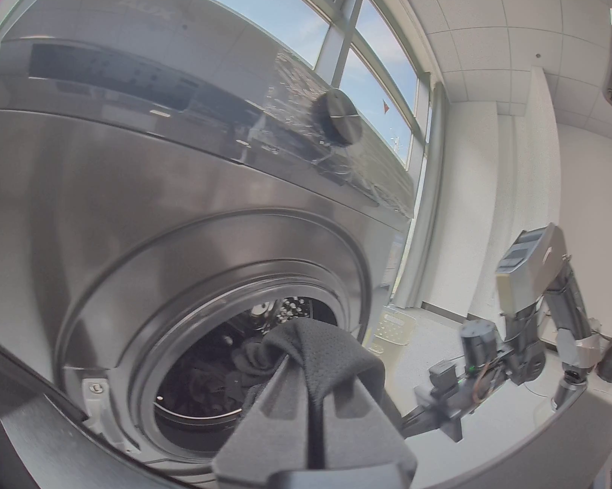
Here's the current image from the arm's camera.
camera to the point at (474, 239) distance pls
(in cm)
181.2

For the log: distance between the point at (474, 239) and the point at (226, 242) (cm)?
260.5

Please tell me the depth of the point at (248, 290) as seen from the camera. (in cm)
16.9

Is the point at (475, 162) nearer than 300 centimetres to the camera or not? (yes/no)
yes

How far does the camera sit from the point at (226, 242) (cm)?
14.4

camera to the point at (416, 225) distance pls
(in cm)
197.9

